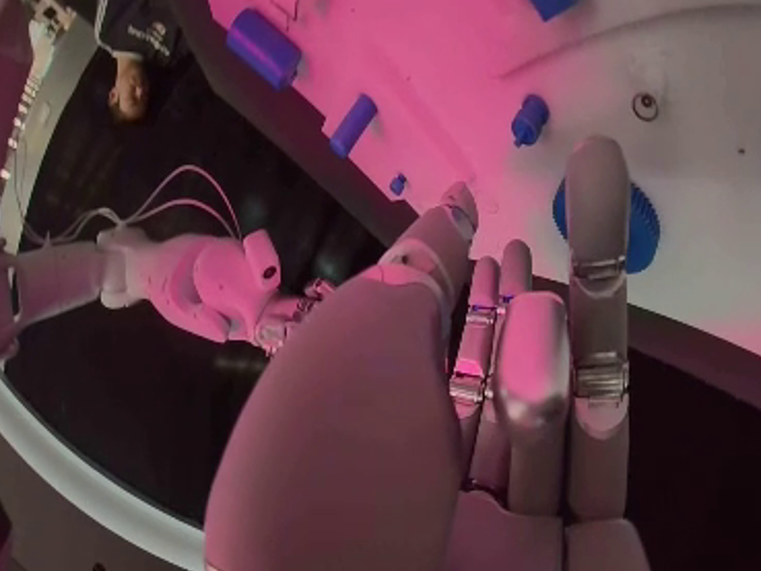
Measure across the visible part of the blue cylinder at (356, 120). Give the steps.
True span ≈ 3.8 cm
Edge pixels: (336, 151), (371, 100)
Span in the image = √((371 - 336)² + (151 - 100)²) = 62 px
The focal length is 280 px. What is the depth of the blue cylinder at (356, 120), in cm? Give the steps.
Depth = focal length · true span / span in the image = 280 · 3.8 / 62 = 17.2 cm
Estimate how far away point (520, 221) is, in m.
0.206
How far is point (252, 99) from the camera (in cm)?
35.0
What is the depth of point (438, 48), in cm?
11.5
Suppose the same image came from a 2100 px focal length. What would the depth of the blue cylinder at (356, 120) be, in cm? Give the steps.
Depth = focal length · true span / span in the image = 2100 · 3.8 / 62 = 128.7 cm
